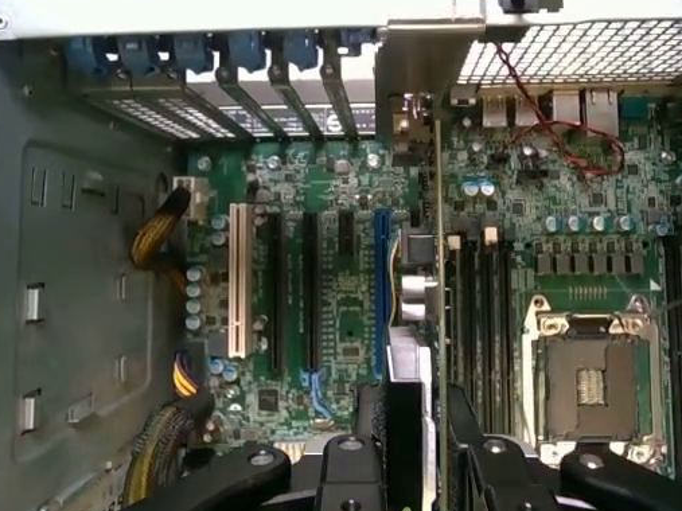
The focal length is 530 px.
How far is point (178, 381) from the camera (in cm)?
27.3
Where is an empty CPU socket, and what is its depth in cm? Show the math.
Pixel: (585, 377)
Edges: (546, 390), (635, 388)
Apparent size = √((635 − 546)² + (390 − 388)²) = 89 px
Physical size ≈ 5.0 cm
Distance from the camera = focal length × physical size ÷ apparent size = 530 × 5.0 ÷ 89 = 29.8 cm
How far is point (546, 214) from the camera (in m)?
0.305
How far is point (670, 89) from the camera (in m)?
0.282
